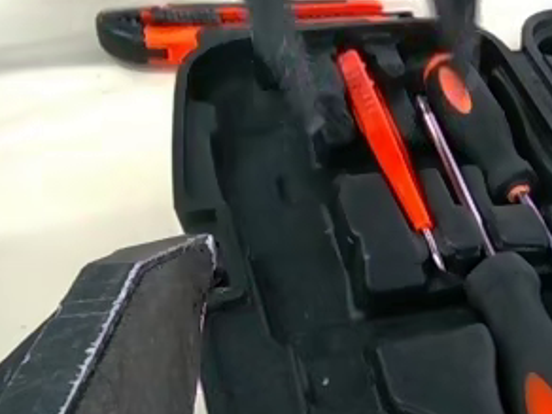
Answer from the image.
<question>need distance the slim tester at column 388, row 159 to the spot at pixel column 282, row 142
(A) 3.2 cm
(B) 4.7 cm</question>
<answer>(B)</answer>
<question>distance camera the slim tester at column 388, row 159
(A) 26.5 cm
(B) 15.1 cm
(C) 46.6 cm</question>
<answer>(A)</answer>
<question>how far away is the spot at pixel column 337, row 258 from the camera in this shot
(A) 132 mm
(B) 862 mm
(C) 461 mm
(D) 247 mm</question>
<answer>(D)</answer>
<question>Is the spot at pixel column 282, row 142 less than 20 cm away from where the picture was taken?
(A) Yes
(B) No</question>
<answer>(B)</answer>
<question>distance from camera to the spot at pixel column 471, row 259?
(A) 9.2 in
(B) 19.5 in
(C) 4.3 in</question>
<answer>(A)</answer>
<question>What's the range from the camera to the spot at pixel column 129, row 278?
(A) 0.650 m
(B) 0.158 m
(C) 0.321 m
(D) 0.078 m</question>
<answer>(D)</answer>
